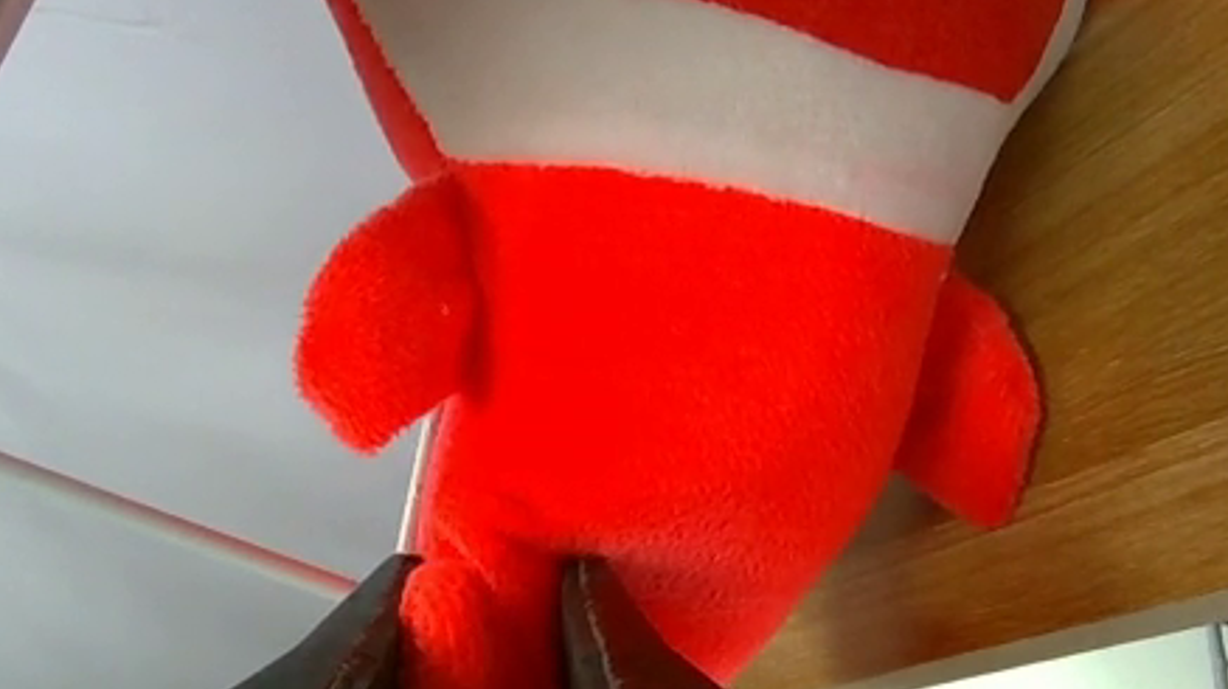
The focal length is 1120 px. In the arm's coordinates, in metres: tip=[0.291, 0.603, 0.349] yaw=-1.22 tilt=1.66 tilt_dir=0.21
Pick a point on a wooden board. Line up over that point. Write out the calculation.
Wooden board: at (1198, 229)
Where the gripper would land: (495, 576)
Gap right in the picture ≈ 0.082 m
Gap up in the picture ≈ 0.026 m
Picture right, in the arm's axes = (cos(yaw), sin(yaw)) = (cos(-1.22), sin(-1.22)) = (0.344, -0.939)
Picture up, in the arm's axes = (-sin(yaw), cos(yaw)) = (0.939, 0.344)
Move = gap right × picture right + gap up × picture up = 0.082 × (0.344, -0.939) + 0.026 × (0.939, 0.344) = (0.053, -0.068) m
Goal = tip + move = (0.291, 0.603) + (0.053, -0.068) = (0.344, 0.535) m
Distance to move = √(0.053² + (-0.068)²) = 0.086 m
Lined up already (within 0.02 m)? 0.086 ≥ 0.02, so no
